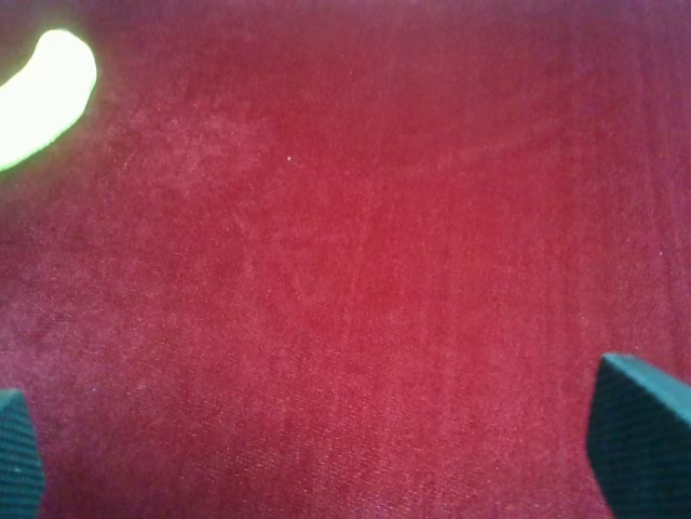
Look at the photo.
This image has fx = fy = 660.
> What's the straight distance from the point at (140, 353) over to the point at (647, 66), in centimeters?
About 43.3 centimeters
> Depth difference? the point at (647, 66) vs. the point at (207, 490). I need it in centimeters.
About 16.9 centimeters
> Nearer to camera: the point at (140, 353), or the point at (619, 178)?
The point at (140, 353)
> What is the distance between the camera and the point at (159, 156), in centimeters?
About 48.3 centimeters
